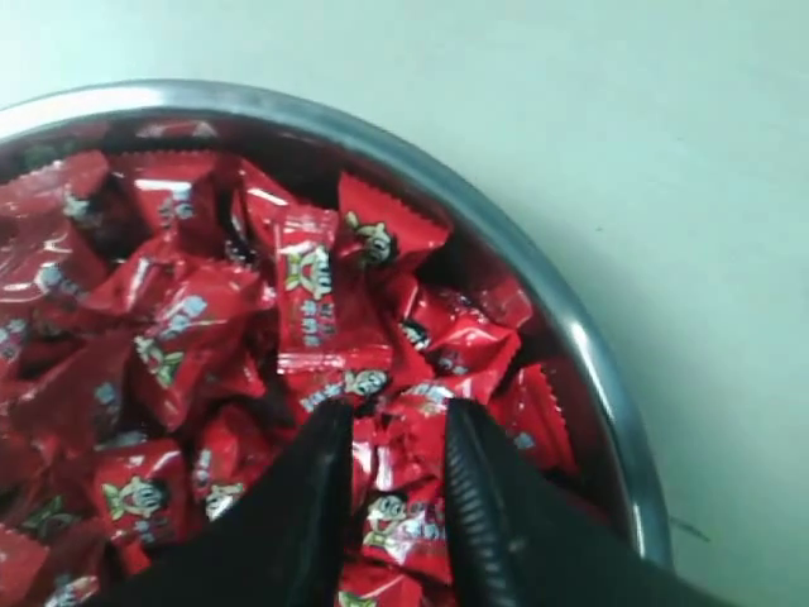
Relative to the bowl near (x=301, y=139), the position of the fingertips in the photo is lower.
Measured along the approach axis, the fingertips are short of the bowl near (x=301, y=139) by 4.9 cm.
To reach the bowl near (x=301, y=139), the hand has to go left.
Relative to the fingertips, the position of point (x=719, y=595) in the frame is lower.
